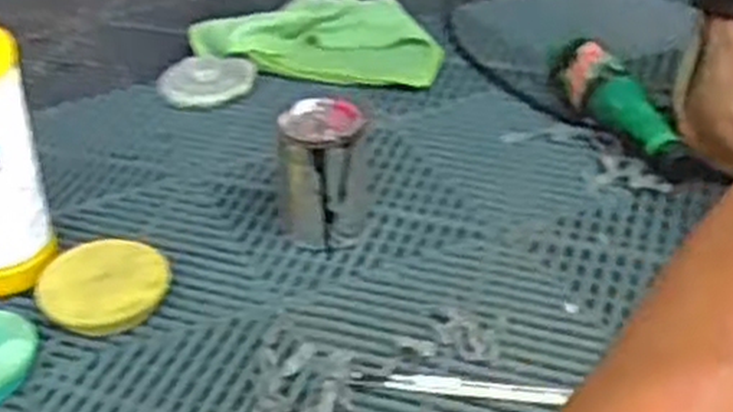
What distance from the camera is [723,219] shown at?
32.7 centimetres

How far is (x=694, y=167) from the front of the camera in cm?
88.7

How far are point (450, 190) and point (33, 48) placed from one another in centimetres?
52.8

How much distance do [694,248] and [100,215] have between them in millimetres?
651

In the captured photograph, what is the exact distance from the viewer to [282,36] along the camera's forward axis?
1089mm

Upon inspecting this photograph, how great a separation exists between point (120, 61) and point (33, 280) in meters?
0.39

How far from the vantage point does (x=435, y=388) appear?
717mm

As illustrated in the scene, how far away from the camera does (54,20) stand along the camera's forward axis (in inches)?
47.98

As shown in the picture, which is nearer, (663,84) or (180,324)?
(180,324)

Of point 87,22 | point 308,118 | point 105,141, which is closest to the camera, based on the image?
point 308,118

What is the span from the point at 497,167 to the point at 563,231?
0.319ft

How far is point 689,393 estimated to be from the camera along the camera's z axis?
29.7cm

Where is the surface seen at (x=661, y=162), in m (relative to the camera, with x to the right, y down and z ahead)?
(0.237, -0.035, 0.890)

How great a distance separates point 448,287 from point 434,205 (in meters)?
0.11

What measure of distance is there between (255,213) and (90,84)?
0.30 m

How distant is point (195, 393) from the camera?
0.72 m

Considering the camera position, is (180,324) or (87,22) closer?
(180,324)

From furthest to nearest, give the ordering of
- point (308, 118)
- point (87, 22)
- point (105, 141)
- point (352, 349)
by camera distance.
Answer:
point (87, 22), point (105, 141), point (308, 118), point (352, 349)

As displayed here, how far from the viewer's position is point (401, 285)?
2.676 ft

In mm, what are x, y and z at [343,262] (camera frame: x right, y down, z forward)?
(-19, 45, 843)

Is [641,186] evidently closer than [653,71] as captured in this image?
Yes

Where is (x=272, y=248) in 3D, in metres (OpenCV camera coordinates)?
(-0.077, 0.035, 0.860)

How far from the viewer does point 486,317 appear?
2.533 ft
